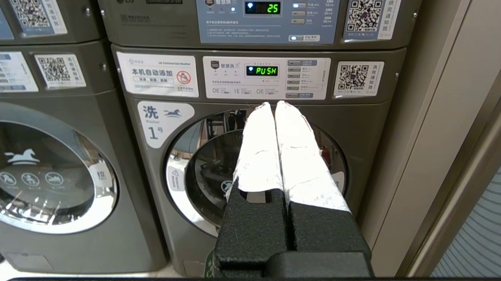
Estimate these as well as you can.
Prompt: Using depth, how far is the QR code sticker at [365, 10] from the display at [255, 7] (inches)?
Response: 8.6in.

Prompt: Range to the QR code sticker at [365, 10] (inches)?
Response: 23.0in.

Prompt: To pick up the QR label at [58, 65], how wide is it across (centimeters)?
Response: 9.7cm.

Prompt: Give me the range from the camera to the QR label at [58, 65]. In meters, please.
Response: 0.707m.

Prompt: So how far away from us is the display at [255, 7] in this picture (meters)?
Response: 0.582m.

